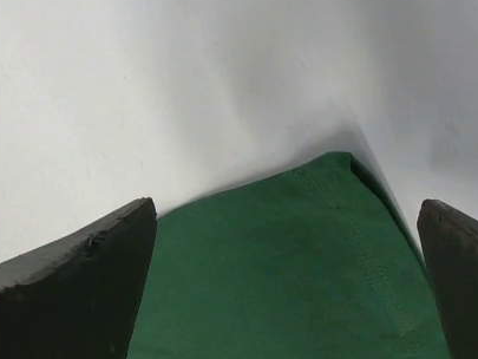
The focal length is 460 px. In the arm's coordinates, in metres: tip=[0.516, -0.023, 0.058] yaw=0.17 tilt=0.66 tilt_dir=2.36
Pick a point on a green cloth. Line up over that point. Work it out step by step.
Green cloth: pixel (288, 320)
Where the gripper would land: (318, 165)
Error right in the image ≈ -0.016 m
Error up in the image ≈ -0.089 m
Image right, in the arm's axes = (cos(yaw), sin(yaw)) = (cos(0.17), sin(0.17)) = (0.986, 0.169)
Image up, in the arm's axes = (-sin(yaw), cos(yaw)) = (-0.169, 0.986)
Move = error right * image right + error up * image up = -0.016 * (0.986, 0.169) + (-0.089) * (-0.169, 0.986) = (-0.001, -0.090) m
Target = tip + move = (0.516, -0.023) + (-0.001, -0.090) = (0.515, -0.113) m
Distance to move = sqrt((-0.001)^2 + (-0.090)^2) = 0.090 m
Lined up already (within 0.02 m)? 0.090 >= 0.02, so no
